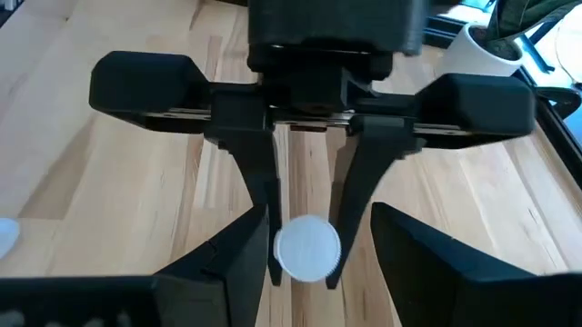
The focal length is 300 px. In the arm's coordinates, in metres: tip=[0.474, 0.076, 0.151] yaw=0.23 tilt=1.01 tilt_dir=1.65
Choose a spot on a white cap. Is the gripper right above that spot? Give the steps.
White cap: at (307, 246)
Spot straight below the gripper: (314, 231)
Error right in the picture ≈ -0.002 m
Error up in the picture ≈ -0.006 m
Picture right, in the arm's axes = (cos(yaw), sin(yaw)) = (cos(0.23), sin(0.23)) = (0.974, 0.228)
Picture up, in the arm's axes = (-sin(yaw), cos(yaw)) = (-0.228, 0.974)
Move = error right · picture right + error up · picture up = -0.002 · (0.974, 0.228) + (-0.006) · (-0.228, 0.974) = (-0.001, -0.006) m
Target = tip + move = (0.474, 0.076) + (-0.001, -0.006) = (0.473, 0.070) m
Length of the move = √((-0.001)² + (-0.006)²) = 0.006 m
Lined up (within 0.02 m)? 0.006 < 0.02, so yes
